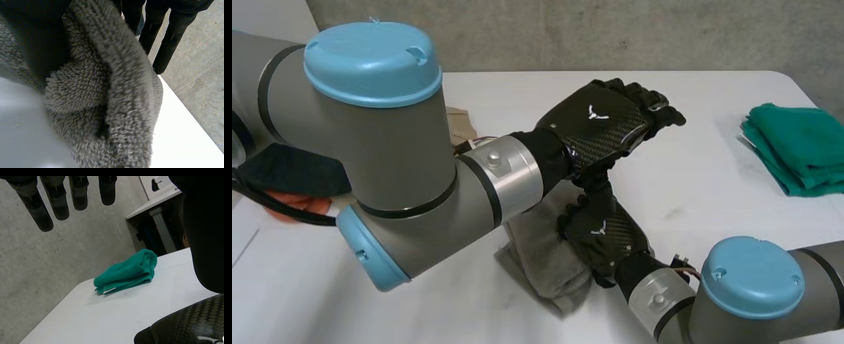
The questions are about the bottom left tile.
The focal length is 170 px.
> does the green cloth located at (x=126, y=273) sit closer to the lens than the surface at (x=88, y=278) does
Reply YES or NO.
YES
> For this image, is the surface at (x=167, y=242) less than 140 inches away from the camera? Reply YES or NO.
YES
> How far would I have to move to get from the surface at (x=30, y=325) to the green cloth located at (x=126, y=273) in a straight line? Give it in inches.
about 17.1 inches
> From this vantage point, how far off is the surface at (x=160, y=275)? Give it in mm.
about 537 millimeters
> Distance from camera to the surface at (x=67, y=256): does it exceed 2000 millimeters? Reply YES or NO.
NO
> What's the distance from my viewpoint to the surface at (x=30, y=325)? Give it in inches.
about 25.7 inches
